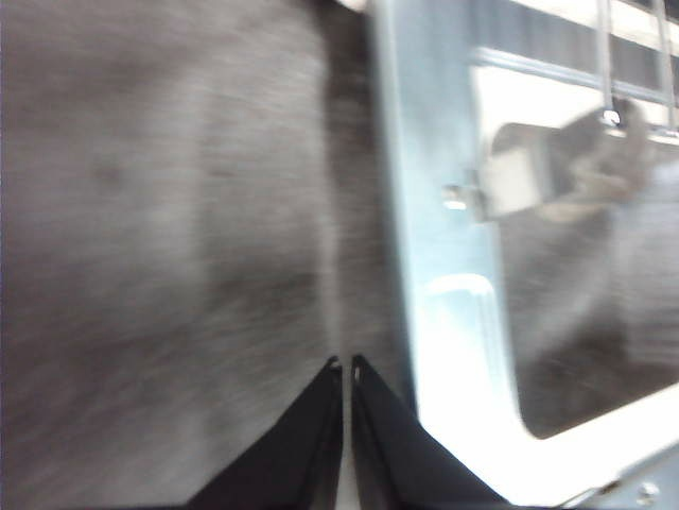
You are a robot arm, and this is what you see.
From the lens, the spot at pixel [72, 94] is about 4.7 inches away.
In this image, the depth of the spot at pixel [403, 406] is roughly 3.6 inches.
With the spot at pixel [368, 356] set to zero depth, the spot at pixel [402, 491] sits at -3.5 inches.
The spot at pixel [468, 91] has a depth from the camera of 5.3 inches.
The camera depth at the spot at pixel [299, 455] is 3.0 inches.
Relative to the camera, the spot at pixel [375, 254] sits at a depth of 6.4 inches.
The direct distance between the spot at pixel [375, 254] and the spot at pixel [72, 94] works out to 3.8 inches.
